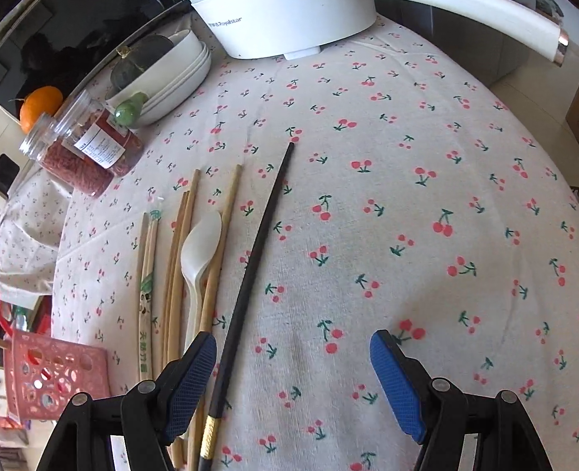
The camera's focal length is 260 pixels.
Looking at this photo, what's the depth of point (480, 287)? around 10.7 cm
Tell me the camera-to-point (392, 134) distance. around 16.6 cm
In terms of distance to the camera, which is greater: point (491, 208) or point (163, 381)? point (491, 208)
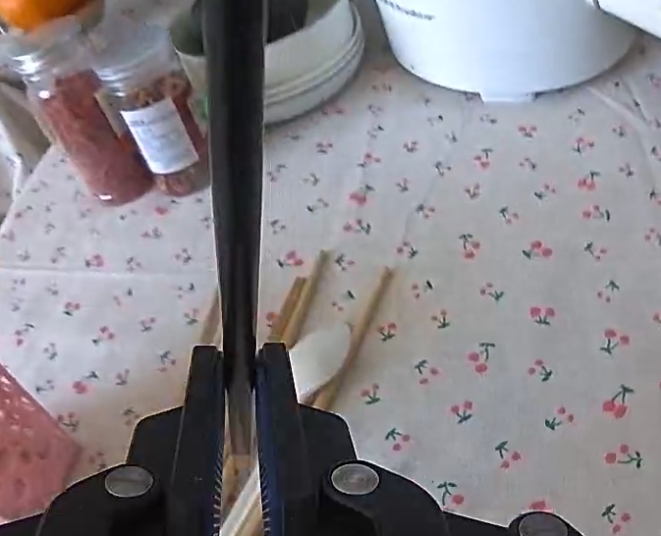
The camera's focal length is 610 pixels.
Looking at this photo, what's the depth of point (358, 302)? around 34.2 cm
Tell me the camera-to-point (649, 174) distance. around 34.5 cm
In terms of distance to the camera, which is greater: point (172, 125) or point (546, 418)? point (172, 125)
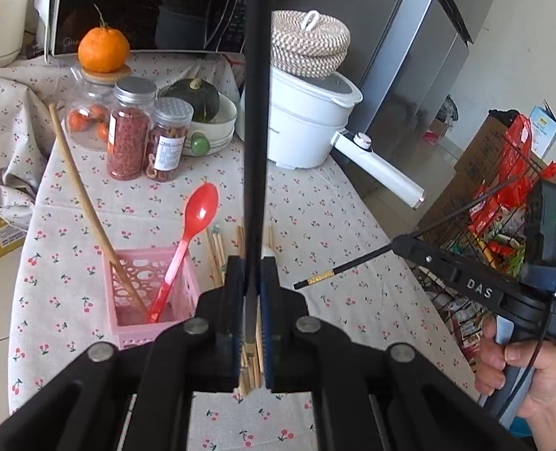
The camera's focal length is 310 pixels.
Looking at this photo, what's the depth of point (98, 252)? around 32.0 cm
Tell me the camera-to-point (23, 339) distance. around 21.1 cm
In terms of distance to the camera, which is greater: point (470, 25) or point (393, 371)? point (470, 25)
